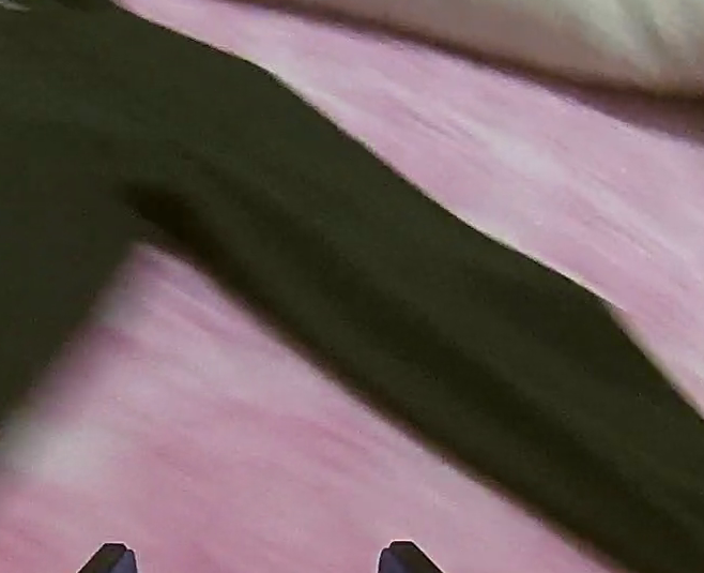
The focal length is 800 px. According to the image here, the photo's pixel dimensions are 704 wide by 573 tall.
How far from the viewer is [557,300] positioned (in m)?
0.358

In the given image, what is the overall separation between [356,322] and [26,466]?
140 mm

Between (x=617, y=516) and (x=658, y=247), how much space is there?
0.206 metres

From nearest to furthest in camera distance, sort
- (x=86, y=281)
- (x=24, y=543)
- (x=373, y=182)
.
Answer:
(x=24, y=543) < (x=86, y=281) < (x=373, y=182)

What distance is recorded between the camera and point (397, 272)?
13.07 inches

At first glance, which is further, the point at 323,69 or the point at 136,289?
the point at 323,69

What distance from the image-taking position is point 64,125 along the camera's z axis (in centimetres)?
36.4

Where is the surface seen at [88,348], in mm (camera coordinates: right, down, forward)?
(-91, 21, 265)

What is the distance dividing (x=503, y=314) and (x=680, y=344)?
9.9 centimetres

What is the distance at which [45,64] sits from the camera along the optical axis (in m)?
0.408

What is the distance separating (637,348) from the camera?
1.139 ft

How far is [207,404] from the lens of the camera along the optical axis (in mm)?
261

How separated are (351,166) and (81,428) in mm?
208

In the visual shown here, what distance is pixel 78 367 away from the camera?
25.7 cm

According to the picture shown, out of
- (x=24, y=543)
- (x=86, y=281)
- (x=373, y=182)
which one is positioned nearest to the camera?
(x=24, y=543)

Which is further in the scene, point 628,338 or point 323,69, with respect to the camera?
point 323,69

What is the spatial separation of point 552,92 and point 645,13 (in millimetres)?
92

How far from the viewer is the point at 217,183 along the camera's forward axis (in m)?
0.349

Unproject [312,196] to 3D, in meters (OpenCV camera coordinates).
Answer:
(-0.017, -0.041, 0.361)

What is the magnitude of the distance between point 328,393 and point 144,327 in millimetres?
71

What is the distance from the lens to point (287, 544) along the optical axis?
223 mm

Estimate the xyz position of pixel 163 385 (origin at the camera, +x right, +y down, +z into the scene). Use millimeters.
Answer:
(-64, 33, 263)

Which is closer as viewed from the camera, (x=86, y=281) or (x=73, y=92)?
(x=86, y=281)
